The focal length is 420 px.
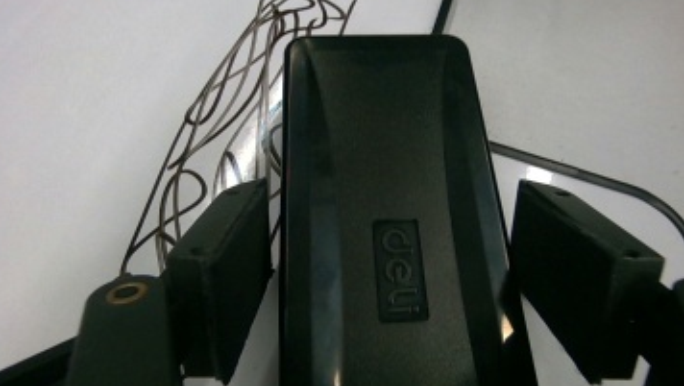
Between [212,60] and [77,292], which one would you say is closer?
[77,292]

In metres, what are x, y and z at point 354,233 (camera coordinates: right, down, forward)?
(0.002, 0.007, 0.077)

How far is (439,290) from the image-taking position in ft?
0.242

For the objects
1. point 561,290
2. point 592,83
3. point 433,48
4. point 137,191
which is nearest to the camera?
point 561,290

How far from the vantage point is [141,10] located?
151 mm

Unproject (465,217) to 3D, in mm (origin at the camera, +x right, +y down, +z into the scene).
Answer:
(24, 5, 79)

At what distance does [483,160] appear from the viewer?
8.4 cm

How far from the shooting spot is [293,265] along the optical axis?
75mm

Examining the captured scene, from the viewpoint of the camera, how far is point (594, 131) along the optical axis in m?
0.135

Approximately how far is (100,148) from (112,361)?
0.097 meters

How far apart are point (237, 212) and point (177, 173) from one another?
2.17 inches

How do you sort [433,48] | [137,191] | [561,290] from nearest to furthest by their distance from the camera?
[561,290] < [433,48] < [137,191]

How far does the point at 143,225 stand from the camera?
11.8 cm

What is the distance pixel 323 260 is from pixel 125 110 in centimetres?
9.6

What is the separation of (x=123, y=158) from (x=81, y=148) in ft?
0.046

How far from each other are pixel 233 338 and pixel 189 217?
0.194 ft

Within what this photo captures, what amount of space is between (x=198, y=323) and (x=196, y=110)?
0.290ft

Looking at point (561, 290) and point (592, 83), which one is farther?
point (592, 83)

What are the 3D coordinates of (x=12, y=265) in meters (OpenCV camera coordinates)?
(-0.089, 0.020, 0.114)

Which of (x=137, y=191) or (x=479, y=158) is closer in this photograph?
(x=479, y=158)

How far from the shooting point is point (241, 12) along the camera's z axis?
0.151 m

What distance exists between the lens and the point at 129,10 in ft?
0.496

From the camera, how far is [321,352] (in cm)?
6.9
